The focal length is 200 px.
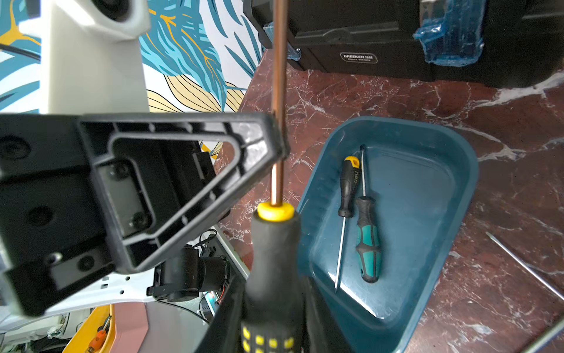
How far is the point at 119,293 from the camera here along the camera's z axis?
30.0 centimetres

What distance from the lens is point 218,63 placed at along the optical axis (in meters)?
0.579

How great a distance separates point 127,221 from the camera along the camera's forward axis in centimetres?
8.1

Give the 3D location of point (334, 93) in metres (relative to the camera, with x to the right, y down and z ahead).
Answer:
(0.101, -0.149, 0.383)

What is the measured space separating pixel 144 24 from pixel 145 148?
72 millimetres

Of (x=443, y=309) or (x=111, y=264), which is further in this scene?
(x=443, y=309)

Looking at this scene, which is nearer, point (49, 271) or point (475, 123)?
point (49, 271)

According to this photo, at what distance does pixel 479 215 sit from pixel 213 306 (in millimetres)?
485

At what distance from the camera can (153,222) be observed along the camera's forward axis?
0.085 m

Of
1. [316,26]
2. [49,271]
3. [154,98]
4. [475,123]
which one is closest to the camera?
[49,271]

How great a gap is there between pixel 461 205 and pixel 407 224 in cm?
7.9

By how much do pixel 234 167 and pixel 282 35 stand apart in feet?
0.142

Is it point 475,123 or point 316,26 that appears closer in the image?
point 475,123

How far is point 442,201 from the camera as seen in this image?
9.40 inches

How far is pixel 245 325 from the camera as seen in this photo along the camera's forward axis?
0.073 m

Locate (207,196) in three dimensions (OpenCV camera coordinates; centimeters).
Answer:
(-2.9, 0.7, 7.6)

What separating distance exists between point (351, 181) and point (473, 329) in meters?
0.184

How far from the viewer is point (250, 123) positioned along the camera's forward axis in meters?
0.066

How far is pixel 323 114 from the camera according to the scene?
387mm

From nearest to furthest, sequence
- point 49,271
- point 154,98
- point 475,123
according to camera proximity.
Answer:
point 49,271 → point 475,123 → point 154,98

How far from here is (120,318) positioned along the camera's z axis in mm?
558

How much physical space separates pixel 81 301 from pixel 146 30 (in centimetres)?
36.6

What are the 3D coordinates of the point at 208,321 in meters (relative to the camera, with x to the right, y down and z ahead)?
(-0.164, 0.299, 0.438)
